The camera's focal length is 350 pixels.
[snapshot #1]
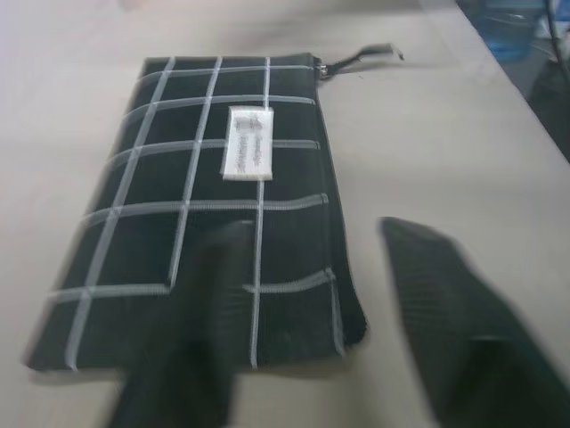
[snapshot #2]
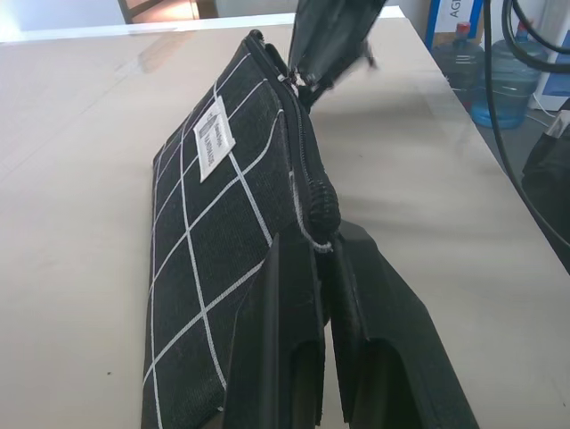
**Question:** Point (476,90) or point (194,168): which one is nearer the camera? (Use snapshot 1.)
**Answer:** Point (194,168).

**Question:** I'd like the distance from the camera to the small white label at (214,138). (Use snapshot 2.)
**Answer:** 18.8 cm.

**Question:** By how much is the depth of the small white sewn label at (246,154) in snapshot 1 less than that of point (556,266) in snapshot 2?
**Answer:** 3.1 cm.

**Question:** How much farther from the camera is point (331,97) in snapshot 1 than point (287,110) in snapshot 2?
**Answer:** 10.5 cm.

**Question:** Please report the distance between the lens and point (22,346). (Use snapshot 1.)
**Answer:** 13.3 cm.

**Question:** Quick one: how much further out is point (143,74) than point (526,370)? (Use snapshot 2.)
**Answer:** 36.3 cm.

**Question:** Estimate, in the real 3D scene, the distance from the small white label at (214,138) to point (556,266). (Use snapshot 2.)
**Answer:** 20.8 cm.

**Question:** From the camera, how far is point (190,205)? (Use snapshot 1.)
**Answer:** 15.6 cm.

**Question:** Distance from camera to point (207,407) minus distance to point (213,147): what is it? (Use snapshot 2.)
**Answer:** -6.7 cm.

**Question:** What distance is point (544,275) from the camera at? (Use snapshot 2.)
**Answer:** 19.8 cm.

